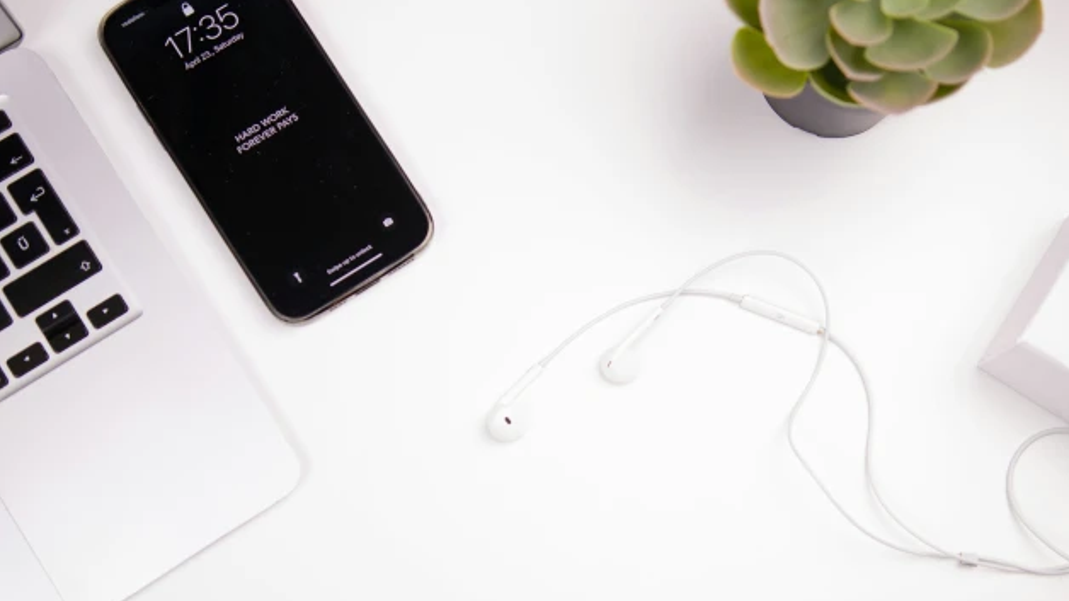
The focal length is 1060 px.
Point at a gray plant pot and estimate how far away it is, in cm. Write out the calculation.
Pixel: (824, 114)
Edges: (766, 101), (879, 123)
Span in the image = √((879 - 766)² + (123 - 101)²) = 115 px
Physical span ≈ 4.5 cm
Distance from the camera = focal length × physical span / span in the image = 1060 × 4.5 / 115 = 41.5 cm
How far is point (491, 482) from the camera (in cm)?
42.4
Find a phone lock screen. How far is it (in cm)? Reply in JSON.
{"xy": [264, 133], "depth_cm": 42.4}
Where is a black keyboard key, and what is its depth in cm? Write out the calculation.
Pixel: (51, 278)
Edges: (9, 302), (94, 254)
Span in the image = √((94 - 9)² + (302 - 254)²) = 98 px
Physical span ≈ 3.7 cm
Distance from the camera = focal length × physical span / span in the image = 1060 × 3.7 / 98 = 40.0 cm
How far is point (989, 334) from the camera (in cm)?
43.0
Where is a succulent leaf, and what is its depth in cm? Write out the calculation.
Pixel: (913, 46)
Edges: (868, 58), (959, 34)
Span in the image = √((959 - 868)² + (58 - 34)²) = 94 px
Physical span ≈ 3.1 cm
Distance from the camera = focal length × physical span / span in the image = 1060 × 3.1 / 94 = 35.0 cm
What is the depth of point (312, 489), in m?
0.423
